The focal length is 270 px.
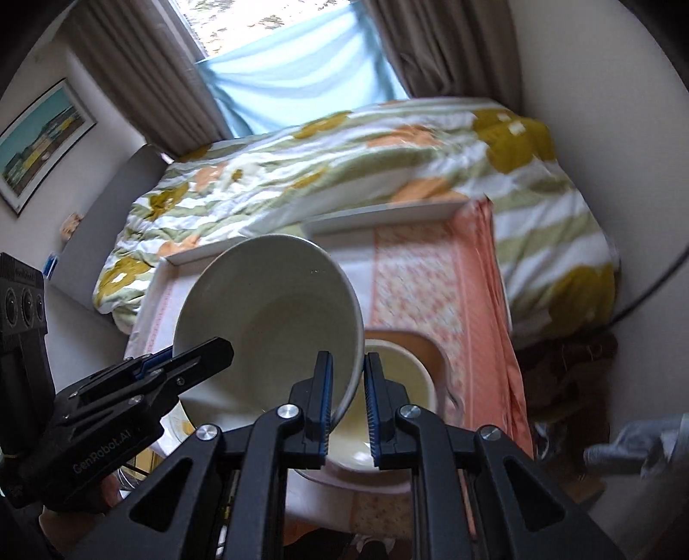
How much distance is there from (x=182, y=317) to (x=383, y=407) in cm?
12.9

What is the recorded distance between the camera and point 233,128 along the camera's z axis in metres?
1.332

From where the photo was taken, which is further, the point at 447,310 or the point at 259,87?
the point at 259,87

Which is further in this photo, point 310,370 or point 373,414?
point 310,370

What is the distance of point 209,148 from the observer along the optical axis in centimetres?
127.2

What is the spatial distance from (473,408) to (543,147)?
0.680 metres

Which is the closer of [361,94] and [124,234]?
[124,234]

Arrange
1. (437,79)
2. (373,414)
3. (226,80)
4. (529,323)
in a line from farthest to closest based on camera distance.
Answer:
(226,80)
(437,79)
(529,323)
(373,414)

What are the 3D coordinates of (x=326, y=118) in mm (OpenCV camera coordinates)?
(-85, -787, 1006)

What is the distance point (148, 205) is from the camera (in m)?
1.020

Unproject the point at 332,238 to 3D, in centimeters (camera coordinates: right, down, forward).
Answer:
(-1.9, -8.0, 39.0)

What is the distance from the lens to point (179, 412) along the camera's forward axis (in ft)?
0.998

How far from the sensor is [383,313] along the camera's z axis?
1.009 feet

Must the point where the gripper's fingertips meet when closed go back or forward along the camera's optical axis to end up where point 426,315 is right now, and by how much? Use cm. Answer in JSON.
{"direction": "forward", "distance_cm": 15.9}

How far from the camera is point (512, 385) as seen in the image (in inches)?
7.69

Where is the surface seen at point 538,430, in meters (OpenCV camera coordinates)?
(0.545, 0.390, 0.515)

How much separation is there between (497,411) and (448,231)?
0.236 m

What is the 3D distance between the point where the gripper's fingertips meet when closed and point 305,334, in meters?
0.032

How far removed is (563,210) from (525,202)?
10.3 centimetres

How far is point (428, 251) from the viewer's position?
12.95 inches

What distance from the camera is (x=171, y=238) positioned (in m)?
0.939

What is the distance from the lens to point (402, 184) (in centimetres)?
65.7

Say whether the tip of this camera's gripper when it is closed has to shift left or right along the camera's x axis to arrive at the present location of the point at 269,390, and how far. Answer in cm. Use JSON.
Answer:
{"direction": "left", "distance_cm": 4.7}

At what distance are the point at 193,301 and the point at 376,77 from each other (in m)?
1.491

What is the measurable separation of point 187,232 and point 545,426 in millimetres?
1446

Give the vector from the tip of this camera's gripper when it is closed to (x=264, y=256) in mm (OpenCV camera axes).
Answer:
(-45, -56, 7)

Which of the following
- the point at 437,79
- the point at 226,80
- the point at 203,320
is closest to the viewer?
the point at 203,320
